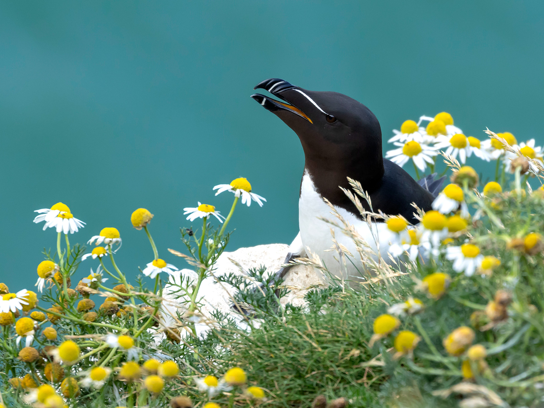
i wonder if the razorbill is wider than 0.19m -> no
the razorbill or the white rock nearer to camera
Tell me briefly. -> I'd say the razorbill.
